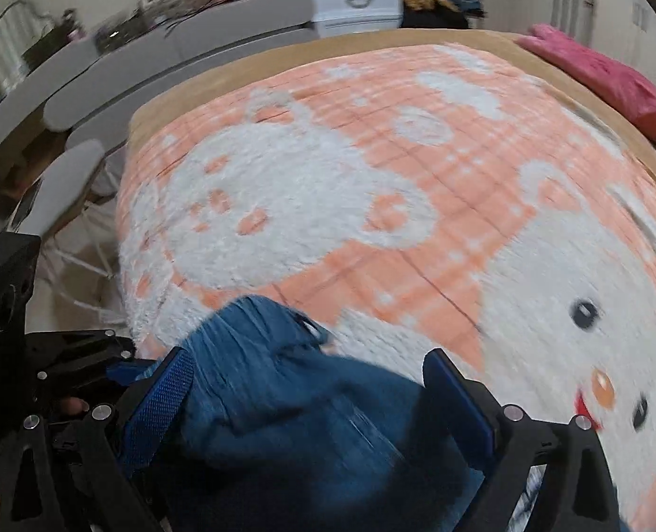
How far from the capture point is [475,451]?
0.066 metres

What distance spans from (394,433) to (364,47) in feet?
1.896

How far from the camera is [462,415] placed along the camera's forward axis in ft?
0.256

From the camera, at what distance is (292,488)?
0.288ft

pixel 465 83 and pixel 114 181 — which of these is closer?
pixel 465 83

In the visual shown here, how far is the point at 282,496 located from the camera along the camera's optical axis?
3.39 inches

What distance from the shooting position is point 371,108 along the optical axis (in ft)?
0.947

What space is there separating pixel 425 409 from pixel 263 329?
75mm

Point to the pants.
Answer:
(291, 414)

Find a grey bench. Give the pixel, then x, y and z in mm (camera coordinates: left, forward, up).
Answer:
(198,55), at (483, 819, 821)

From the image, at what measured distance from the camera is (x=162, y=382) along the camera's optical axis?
82mm

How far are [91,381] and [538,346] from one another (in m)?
0.281

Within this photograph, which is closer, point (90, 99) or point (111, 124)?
point (90, 99)

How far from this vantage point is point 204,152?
0.264 metres

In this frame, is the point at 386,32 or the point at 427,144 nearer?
the point at 427,144

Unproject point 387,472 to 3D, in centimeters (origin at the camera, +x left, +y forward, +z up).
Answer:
(-2.5, 9.2, -8.1)

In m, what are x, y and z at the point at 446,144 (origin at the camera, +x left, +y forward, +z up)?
(-0.118, 0.250, 0.119)

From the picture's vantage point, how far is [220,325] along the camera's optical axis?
0.389 ft

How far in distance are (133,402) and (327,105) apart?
12.87 inches
